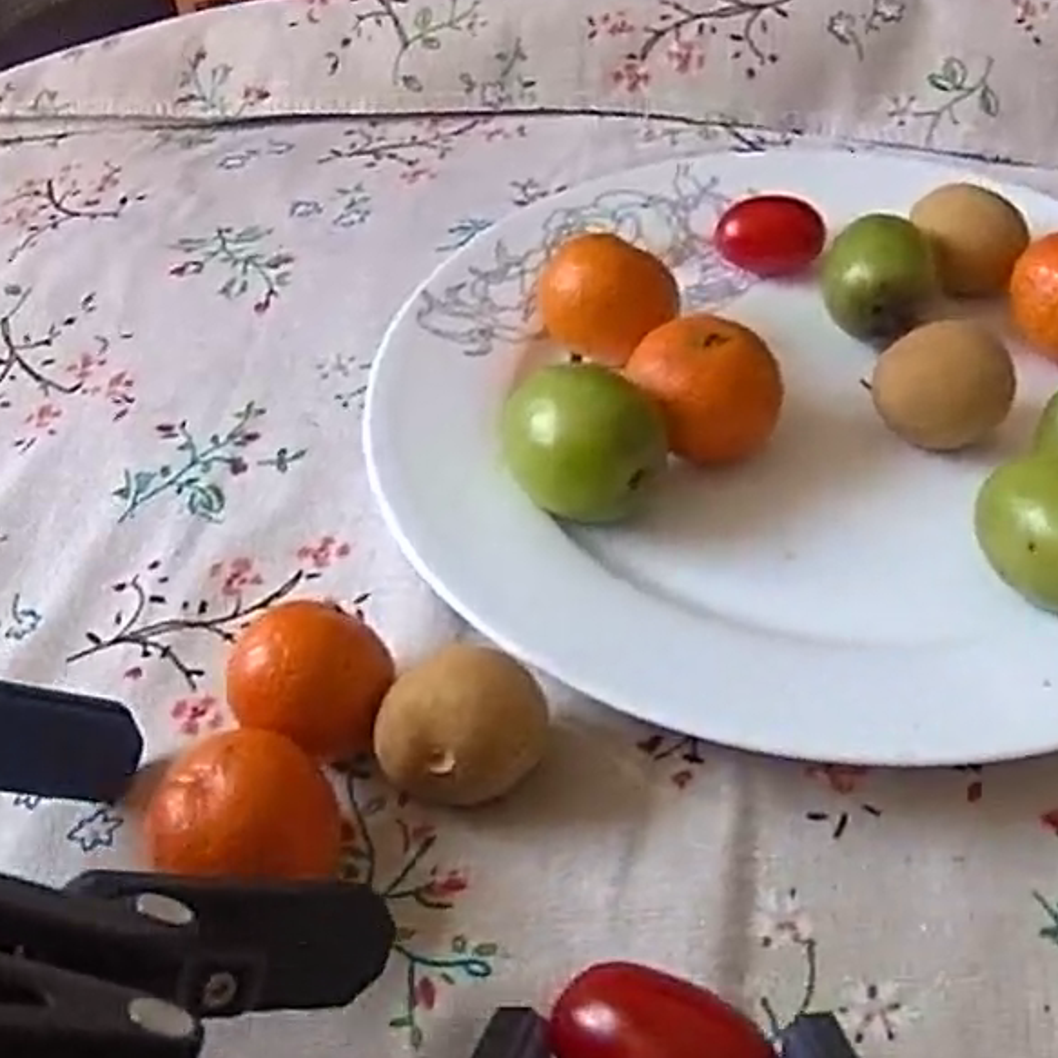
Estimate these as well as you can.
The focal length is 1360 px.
Looking at the tan round fruit at (460, 728) and the white plate at (803, 597), the one further back is the white plate.
The red cherry tomato at (772, 229) appears at a camera distance of 31 cm.
The span of the tan round fruit at (460, 728) from edge to edge is 3 cm.
